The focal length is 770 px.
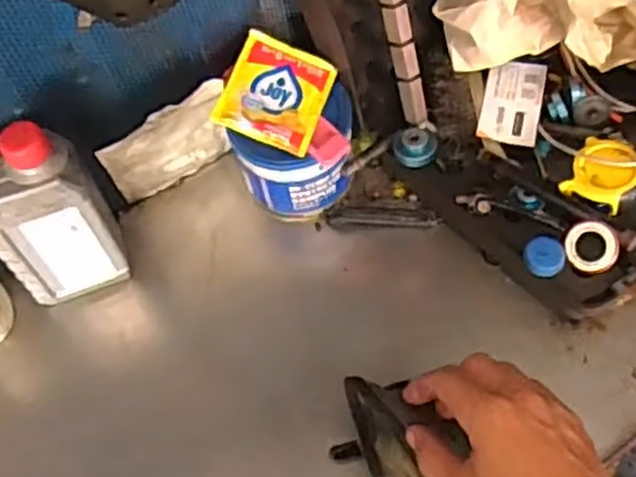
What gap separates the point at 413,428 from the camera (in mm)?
517

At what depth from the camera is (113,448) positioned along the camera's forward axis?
0.617 m

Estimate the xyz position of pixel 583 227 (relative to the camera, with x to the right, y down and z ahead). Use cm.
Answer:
(20.3, -0.9, 57.9)

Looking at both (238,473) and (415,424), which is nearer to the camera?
(415,424)

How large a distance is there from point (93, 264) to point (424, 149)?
29.5cm

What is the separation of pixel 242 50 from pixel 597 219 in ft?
1.026

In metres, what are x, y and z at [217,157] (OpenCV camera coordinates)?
(-0.094, -0.076, 0.733)

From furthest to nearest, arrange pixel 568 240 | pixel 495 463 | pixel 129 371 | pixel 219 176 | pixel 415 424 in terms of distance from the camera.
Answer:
1. pixel 219 176
2. pixel 129 371
3. pixel 568 240
4. pixel 415 424
5. pixel 495 463

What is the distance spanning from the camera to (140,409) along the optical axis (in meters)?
0.631

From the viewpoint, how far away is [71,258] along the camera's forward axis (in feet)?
2.142

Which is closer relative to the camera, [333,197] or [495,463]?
[495,463]

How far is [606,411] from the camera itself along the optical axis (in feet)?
1.873

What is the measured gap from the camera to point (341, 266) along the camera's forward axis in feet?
2.227

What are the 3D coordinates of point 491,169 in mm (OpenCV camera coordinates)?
(141, -56, 619)

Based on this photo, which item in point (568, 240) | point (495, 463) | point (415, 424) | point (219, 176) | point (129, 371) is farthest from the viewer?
point (219, 176)

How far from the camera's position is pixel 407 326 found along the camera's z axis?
64.4 centimetres

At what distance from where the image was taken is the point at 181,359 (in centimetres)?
64.9

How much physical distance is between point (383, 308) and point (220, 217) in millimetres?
173

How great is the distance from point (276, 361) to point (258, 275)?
0.081 metres

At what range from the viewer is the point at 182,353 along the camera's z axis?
0.652 metres

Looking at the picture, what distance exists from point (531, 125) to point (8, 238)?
0.423 meters

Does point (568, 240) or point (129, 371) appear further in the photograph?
point (129, 371)

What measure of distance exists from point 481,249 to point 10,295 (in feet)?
1.303
